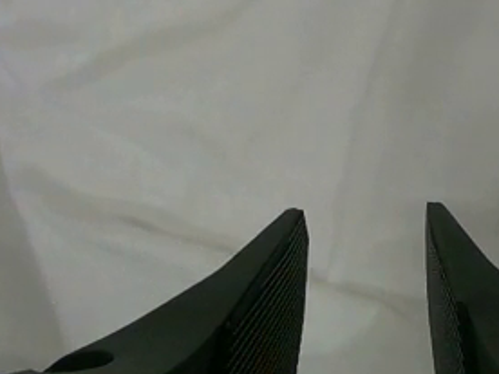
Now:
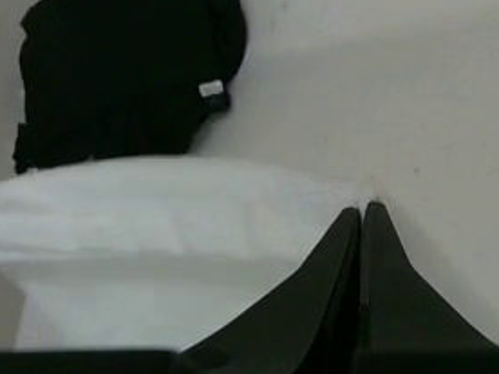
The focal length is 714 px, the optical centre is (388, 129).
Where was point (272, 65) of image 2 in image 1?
out of view
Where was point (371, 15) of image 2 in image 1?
out of view
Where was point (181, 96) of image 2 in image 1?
out of view
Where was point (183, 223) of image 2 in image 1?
out of view
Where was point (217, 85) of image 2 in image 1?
out of view
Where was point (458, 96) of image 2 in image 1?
out of view
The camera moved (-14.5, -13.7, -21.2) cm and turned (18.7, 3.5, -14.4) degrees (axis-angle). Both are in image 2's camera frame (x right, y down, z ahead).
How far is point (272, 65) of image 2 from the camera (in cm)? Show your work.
Same point in image 1: out of view, so can't triangulate
Depth by eye ~ 63.9 cm
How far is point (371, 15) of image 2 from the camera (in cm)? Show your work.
Same point in image 1: out of view, so can't triangulate
Depth by eye ~ 59.3 cm
